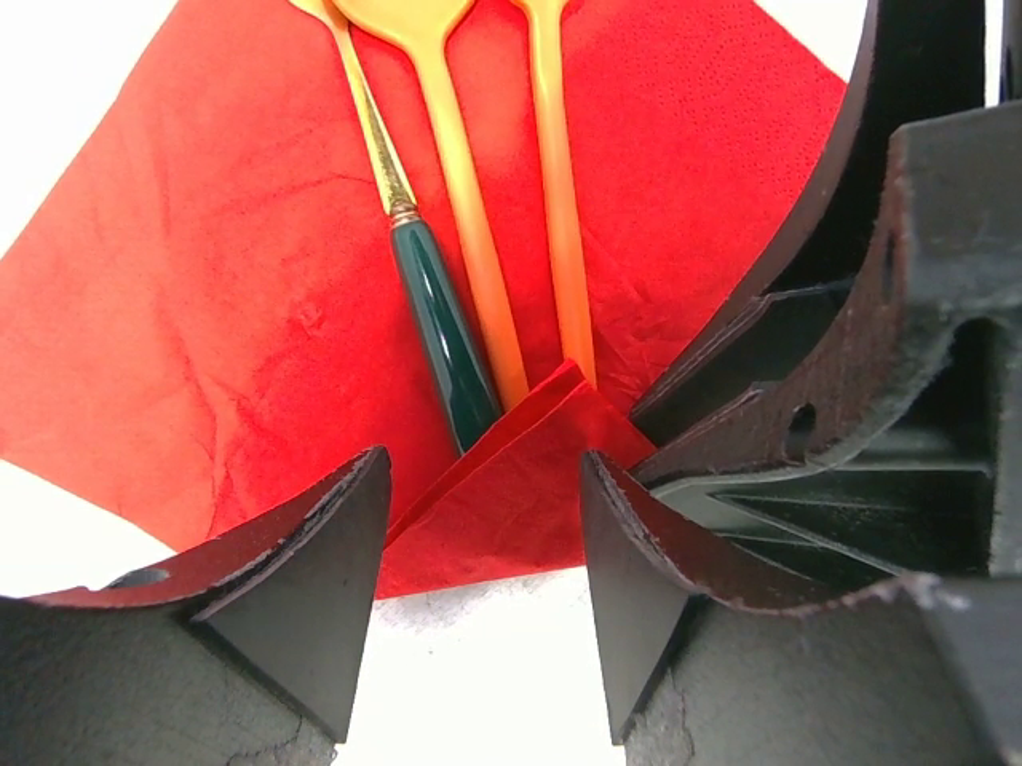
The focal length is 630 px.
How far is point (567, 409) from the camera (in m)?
0.146
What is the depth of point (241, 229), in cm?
15.1
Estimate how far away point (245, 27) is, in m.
0.147
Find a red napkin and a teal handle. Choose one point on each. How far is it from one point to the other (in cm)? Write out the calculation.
Red napkin: at (208, 334), depth ≈ 15.2 cm
Teal handle: at (459, 374), depth ≈ 15.5 cm
Difference across the image ≈ 6.2 cm
Depth difference = 15.5 - 15.2 = 0.3 cm
Straight-line distance = √(difference across the image² + depth difference²) = √(6.2² + 0.3²) = 6.2 cm
